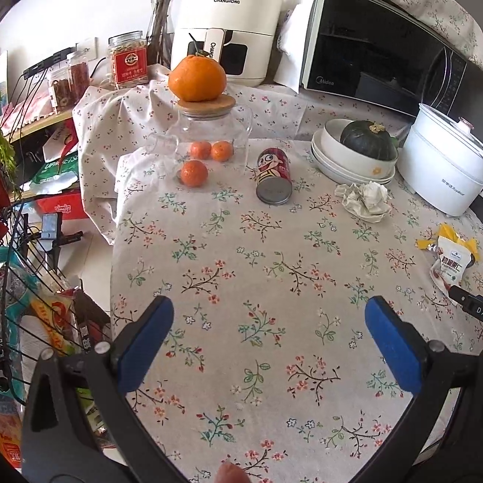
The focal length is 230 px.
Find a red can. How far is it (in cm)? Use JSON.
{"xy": [275, 187], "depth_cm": 31.0}
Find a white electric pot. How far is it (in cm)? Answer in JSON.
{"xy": [444, 163], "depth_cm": 32.6}
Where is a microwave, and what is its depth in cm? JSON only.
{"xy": [368, 51], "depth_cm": 32.0}
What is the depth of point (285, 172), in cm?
30.9
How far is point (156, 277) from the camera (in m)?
0.230
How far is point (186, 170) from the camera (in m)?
0.313
